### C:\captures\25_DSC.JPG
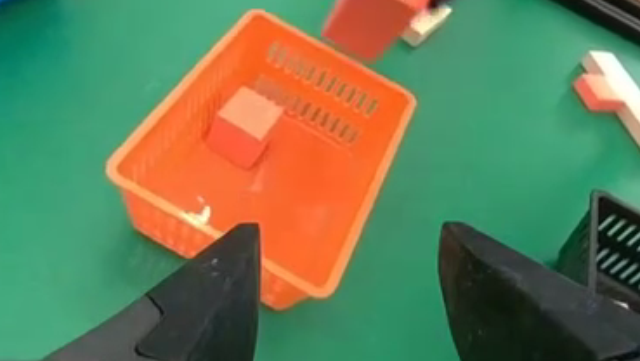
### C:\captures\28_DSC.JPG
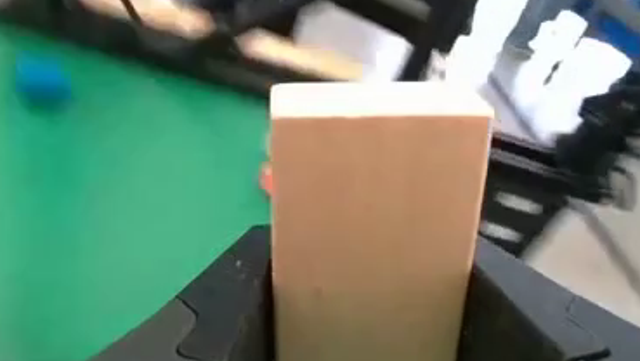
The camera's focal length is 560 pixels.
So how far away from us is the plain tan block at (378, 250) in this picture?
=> 0.083 metres
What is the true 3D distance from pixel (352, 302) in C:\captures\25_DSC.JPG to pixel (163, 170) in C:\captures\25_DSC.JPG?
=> 0.123 metres
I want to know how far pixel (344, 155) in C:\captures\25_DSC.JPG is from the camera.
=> 0.360 metres
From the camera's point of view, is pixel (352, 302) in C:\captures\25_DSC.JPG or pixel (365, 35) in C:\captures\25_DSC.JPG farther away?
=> pixel (352, 302) in C:\captures\25_DSC.JPG
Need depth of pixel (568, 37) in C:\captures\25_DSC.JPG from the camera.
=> 0.553 metres
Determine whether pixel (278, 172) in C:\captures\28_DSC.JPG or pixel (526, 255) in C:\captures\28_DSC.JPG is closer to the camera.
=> pixel (278, 172) in C:\captures\28_DSC.JPG
